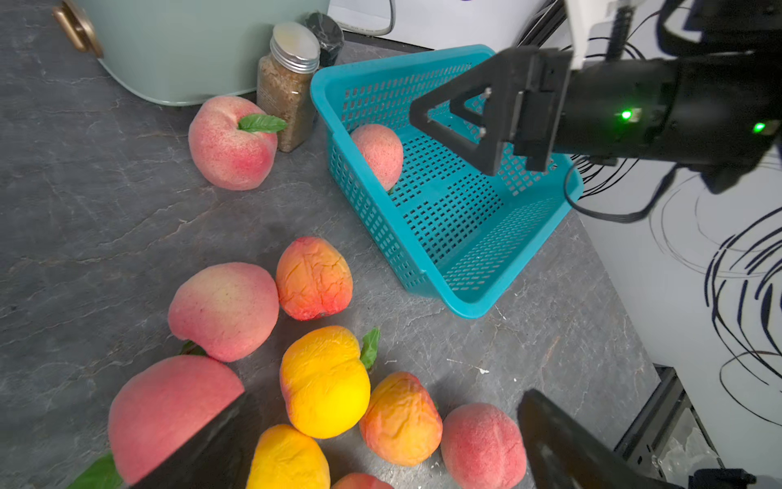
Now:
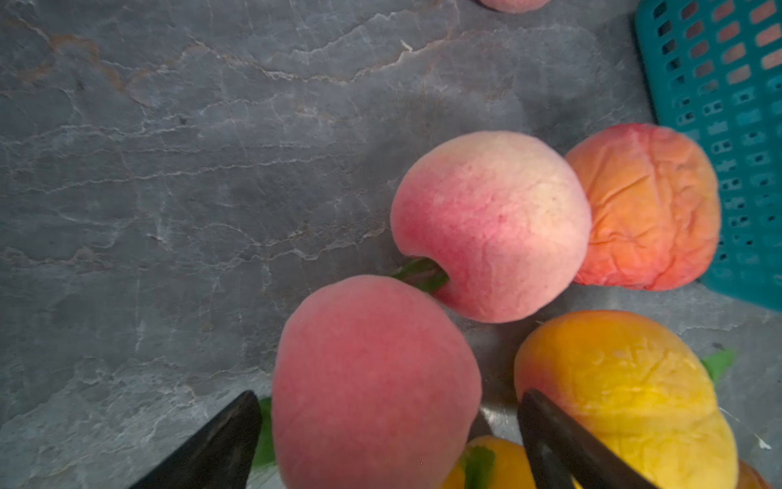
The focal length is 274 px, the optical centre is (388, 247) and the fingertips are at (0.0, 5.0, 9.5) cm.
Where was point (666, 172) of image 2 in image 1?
[307, 259]
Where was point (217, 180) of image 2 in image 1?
[45, 336]
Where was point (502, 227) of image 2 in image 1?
[203, 314]
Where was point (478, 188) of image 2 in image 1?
[190, 300]
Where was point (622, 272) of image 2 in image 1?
[305, 309]
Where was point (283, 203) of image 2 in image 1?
[101, 335]
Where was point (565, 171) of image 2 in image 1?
[239, 278]
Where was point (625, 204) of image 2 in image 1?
[293, 278]
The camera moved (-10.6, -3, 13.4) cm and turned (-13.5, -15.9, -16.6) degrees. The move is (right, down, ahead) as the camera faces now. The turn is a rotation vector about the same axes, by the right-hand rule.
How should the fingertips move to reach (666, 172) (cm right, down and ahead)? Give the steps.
Same point in image 1: (307, 259)
Lens distortion: small
Without the rotation = (307, 259) rotated by (13.5, 15.9, 16.6) degrees = (393, 183)
Parallax in x = 393 - 666 = -273 px
Pixels from centre = 393 - 388 = 5 px
Depth = (focal length * move right - pixels from centre * move ahead) / parallax = (274 * (-10.6) - 5 * 13.4) / (-273) = (-2904.4 - 67) / (-273) = -2971.4 / (-273) = 10.9 cm
Right of the camera: about 11.1 cm
Down from the camera: about -2.8 cm
Offset = (right, down, depth) - fingertips = (11.1, -2.8, 10.9) - (0.0, 5.0, 9.5) = (11.1, -7.8, 1.4) cm
Would the fingertips close on that exact spot? no
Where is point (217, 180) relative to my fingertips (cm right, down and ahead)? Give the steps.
Same point in image 1: (45, 336)
Lens distortion: small
Without the rotation = (45, 336) rotated by (13.5, 15.9, 16.6) degrees = (194, 190)
Parallax in x = 194 - 217 = -23 px
Pixels from centre = 194 - 388 = -194 px
Depth = (focal length * move right - pixels from centre * move ahead) / parallax = (274 * (-10.6) - (-194) * 13.4) / (-23) = (-2904.4 - (-2599.6)) / (-23) = -304.8 / (-23) = 13.3 cm
Right of the camera: about -8.3 cm
Down from the camera: about -3.1 cm
Offset = (right, down, depth) - fingertips = (-8.3, -3.1, 13.3) - (0.0, 5.0, 9.5) = (-8.3, -8.1, 3.8) cm
Would the fingertips close on that exact spot? no
